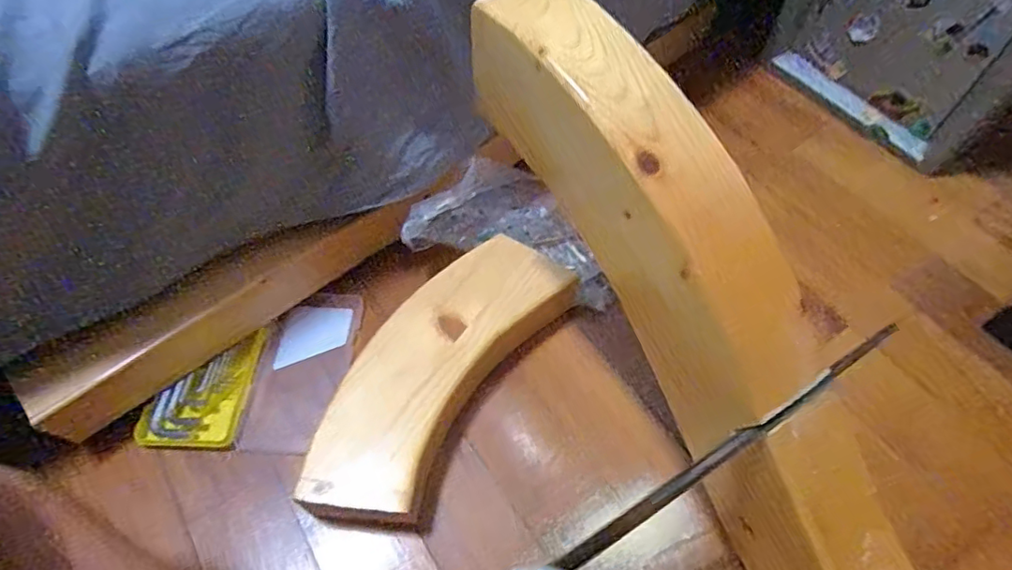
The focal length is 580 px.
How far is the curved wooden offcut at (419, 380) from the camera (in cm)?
60.4
